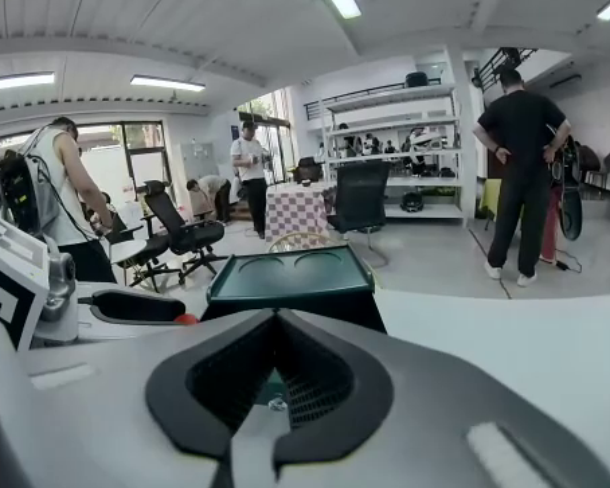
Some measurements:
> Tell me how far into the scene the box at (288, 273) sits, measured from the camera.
About 35cm.
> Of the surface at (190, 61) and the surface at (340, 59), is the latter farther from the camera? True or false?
true
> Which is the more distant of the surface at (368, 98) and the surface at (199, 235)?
The surface at (368, 98) is farther.
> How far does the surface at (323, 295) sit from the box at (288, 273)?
That's roughly 8cm.
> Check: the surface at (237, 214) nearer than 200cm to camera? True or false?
false
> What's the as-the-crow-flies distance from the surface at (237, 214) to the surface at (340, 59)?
approx 359cm
